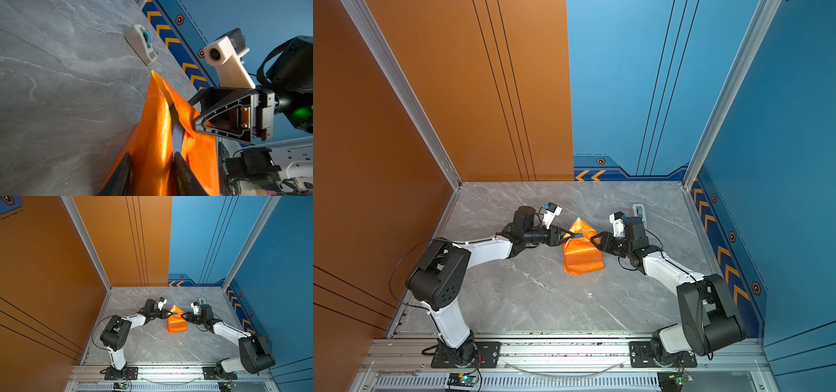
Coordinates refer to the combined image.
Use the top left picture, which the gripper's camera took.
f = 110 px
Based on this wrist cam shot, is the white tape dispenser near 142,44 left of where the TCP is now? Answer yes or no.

yes

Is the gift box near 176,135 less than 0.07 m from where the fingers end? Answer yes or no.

yes

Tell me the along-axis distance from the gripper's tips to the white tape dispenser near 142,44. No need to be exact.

31 cm

